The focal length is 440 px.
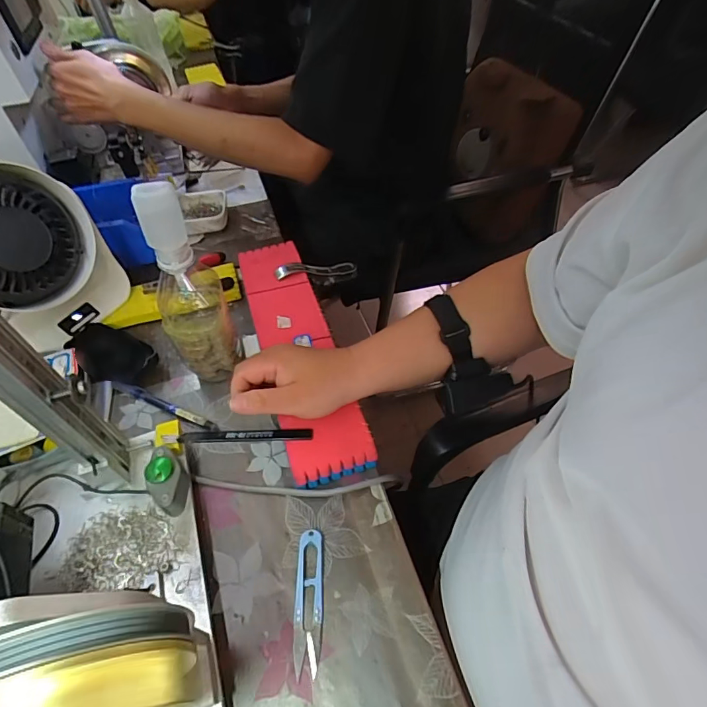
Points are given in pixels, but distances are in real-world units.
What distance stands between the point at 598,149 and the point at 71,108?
4.609ft

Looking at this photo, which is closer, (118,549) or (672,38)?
(118,549)

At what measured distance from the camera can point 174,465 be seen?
0.396 metres

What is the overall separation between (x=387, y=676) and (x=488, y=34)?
1.246 metres

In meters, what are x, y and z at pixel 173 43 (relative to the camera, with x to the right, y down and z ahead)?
(-0.470, -0.810, 1.166)

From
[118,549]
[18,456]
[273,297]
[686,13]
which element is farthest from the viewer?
[686,13]

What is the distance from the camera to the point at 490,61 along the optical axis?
90.7 centimetres

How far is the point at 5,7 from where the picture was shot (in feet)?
1.860

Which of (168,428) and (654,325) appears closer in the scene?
(654,325)

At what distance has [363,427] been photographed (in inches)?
17.08

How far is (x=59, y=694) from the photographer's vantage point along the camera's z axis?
7.16 inches

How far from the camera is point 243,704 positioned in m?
0.329

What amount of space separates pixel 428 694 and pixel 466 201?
72.1cm

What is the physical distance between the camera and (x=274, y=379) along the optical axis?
1.316ft

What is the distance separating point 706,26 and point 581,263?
51.52 inches

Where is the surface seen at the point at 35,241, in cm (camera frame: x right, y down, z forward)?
(-34.1, -12.0, 48.1)

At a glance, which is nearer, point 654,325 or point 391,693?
point 654,325

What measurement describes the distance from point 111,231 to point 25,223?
0.116 m

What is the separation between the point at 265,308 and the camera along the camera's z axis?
1.794 ft

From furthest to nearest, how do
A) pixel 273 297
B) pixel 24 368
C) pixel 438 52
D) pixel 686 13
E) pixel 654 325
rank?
pixel 686 13, pixel 438 52, pixel 273 297, pixel 24 368, pixel 654 325

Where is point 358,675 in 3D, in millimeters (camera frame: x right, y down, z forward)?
(4, 239, 331)

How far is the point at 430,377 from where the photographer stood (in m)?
0.429

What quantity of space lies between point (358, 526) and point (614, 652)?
8.36 inches
